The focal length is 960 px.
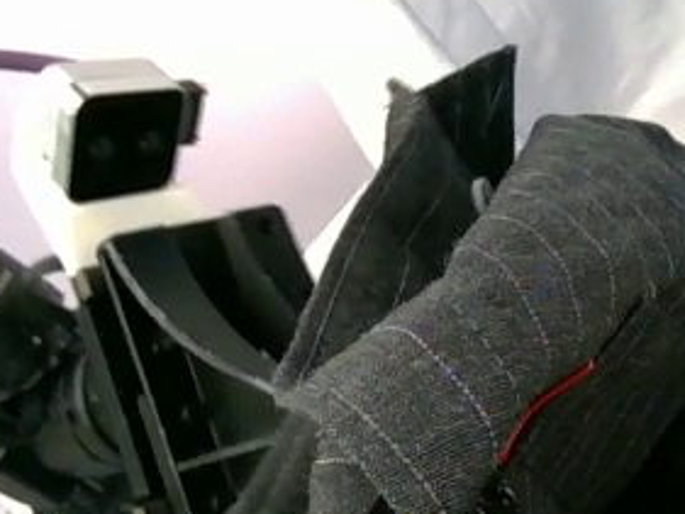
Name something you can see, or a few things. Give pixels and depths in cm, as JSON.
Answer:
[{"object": "shirt", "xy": [547, 342], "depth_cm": 12.3}]

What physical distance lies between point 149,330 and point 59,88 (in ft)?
0.276

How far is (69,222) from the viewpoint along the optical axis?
32.9cm

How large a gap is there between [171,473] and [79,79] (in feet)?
0.427

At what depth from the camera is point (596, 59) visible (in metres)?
0.462

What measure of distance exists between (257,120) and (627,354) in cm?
75.1

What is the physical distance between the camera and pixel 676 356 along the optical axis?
15.1 centimetres

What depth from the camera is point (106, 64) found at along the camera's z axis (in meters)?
0.346

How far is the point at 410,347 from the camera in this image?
0.383 feet

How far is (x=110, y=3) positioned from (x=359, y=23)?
506 mm

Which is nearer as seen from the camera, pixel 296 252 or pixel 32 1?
pixel 296 252

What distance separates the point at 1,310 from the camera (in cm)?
37.7

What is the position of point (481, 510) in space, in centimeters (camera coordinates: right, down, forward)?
(1.7, 3.0, 11.1)

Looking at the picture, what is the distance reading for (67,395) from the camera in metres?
0.370

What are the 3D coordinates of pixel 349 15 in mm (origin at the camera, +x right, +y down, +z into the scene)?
(3, -82, 335)

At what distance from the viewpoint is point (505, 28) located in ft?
1.382
